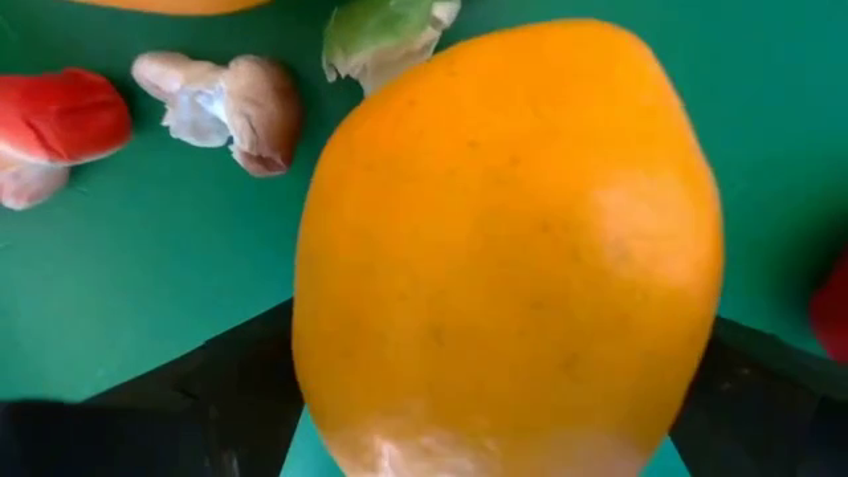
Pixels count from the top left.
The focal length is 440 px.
<question>Of the statements the green leaf at column 378, row 37 is nearer or the orange oval fruit at column 510, row 252 is nearer, regarding closeness to the lens, which one holds? Answer in JSON.</question>
<answer>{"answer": "the orange oval fruit is nearer"}</answer>
<question>Of the green leaf at column 378, row 37 and the orange oval fruit at column 510, row 252, is the orange oval fruit at column 510, row 252 the one that isn't nearer the camera? Answer in JSON.</question>
<answer>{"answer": "no"}</answer>
<question>Suppose wrapping paper unrolled sideways across the frame reached the green leaf at column 378, row 37 first and the orange oval fruit at column 510, row 252 second. Which edge, left or right, did it start at? Answer in JSON.</question>
<answer>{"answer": "left"}</answer>
<question>From this camera angle, which side of the orange oval fruit at column 510, row 252 should you avoid searching to find the green leaf at column 378, row 37: right or left? Answer in JSON.</question>
<answer>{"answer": "right"}</answer>
